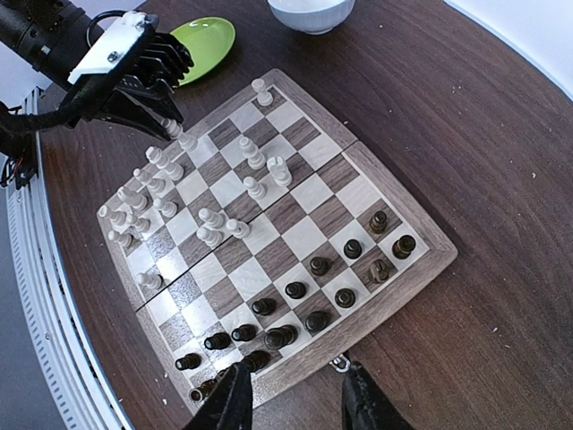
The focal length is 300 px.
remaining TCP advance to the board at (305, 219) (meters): 0.184
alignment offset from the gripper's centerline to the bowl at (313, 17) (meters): right by 0.024, up by 0.176
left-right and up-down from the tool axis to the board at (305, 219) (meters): right by 0.011, down by 0.028
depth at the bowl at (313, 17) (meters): 0.314
